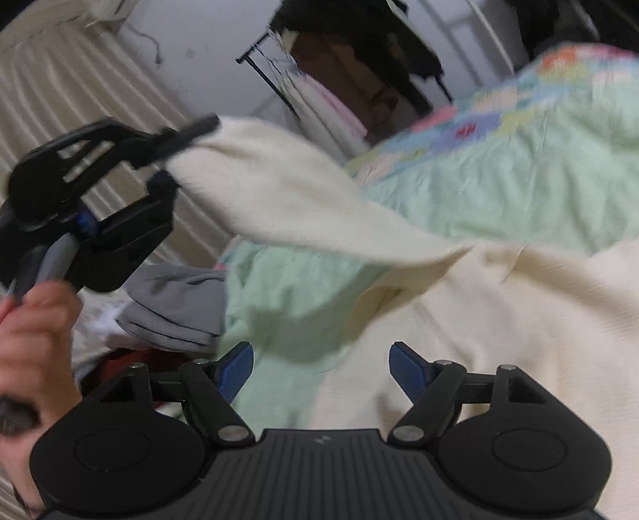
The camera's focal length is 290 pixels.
[INFO] viewer distance to the point at [303, 307]: 39 cm
[INFO] estimated depth of the point at [538, 245]: 22 cm
[INFO] Distance (the point at [474, 164], the point at [345, 313]): 27 cm
[INFO] camera-to-point at [254, 112] distance: 131 cm
[INFO] the point at [474, 164] depth: 35 cm
[INFO] depth at the point at [403, 407]: 21 cm
[INFO] camera range to the point at [345, 313]: 33 cm
[INFO] 3D dist the point at [303, 307] to the point at [254, 112]: 128 cm
